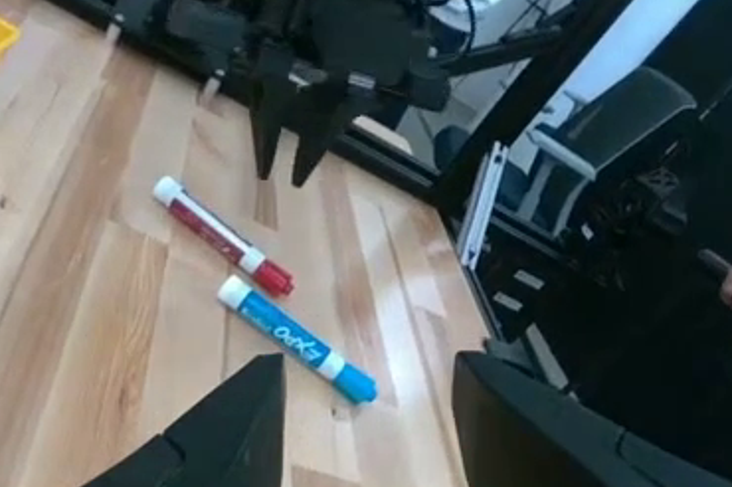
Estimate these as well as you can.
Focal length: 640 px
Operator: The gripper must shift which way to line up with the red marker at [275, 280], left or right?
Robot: left
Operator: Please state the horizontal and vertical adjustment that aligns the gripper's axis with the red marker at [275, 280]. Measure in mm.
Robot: left by 40, then down by 104
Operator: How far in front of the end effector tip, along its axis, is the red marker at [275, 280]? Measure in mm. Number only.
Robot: 329
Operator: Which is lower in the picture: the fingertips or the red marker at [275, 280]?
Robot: the fingertips
